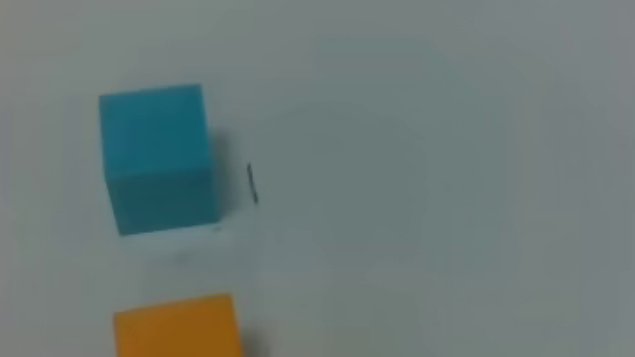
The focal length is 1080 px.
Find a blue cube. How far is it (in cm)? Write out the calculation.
Pixel: (154, 128)
Edge pixels: (149, 91), (167, 227)
Span in pixels = √((167 - 149)² + (227 - 91)²) = 137 px
Real span ≈ 5.3 cm
Depth = focal length × real span / span in pixels = 1080 × 5.3 / 137 = 41.8 cm
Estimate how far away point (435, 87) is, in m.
0.48
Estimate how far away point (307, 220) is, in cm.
43.5
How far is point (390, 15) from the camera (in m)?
0.51
